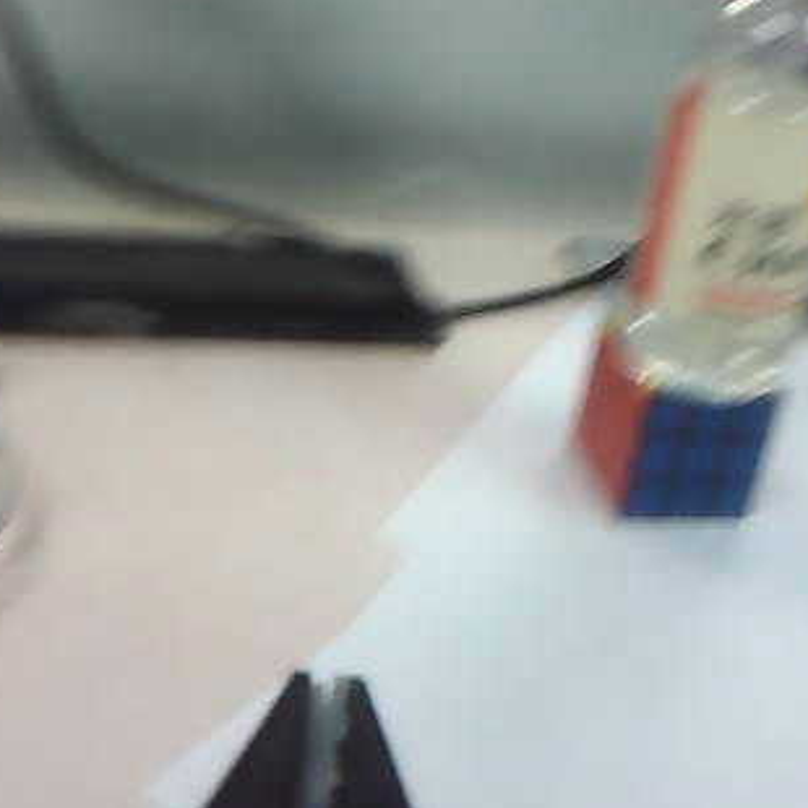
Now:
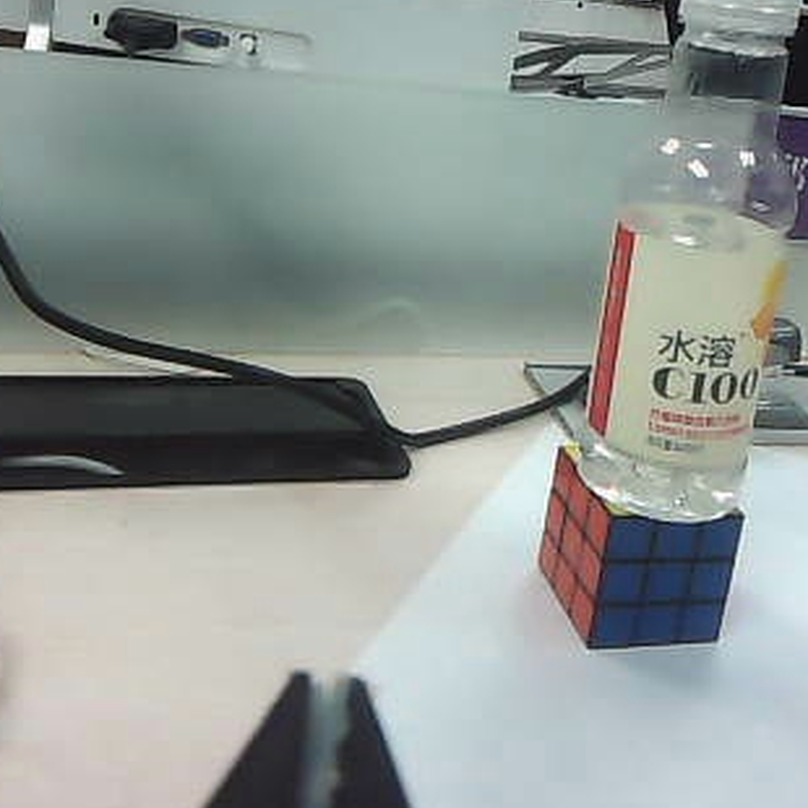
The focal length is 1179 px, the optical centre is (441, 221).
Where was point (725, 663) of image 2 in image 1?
[754, 540]
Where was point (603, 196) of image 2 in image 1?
[655, 71]
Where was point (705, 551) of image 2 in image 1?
[740, 431]
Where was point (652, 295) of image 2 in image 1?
[711, 163]
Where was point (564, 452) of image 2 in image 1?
[601, 329]
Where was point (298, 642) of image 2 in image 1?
[329, 498]
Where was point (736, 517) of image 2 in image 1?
[772, 399]
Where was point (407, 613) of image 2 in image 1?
[439, 476]
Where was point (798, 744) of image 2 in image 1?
out of view
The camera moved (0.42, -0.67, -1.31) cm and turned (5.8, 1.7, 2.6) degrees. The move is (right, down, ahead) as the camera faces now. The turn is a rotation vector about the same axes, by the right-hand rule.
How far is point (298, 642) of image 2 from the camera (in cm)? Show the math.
In image 1: (329, 498)
Lens distortion: small
Without the rotation = (329, 498) rotated by (-5.8, -1.7, -2.6) degrees = (306, 634)
Shift in x = 306 − 298 = 8 px, too small to triangulate
Depth by eye ≈ 43.3 cm
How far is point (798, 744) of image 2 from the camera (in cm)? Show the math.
In image 1: out of view, so can't triangulate
Depth by eye ≈ 41.9 cm
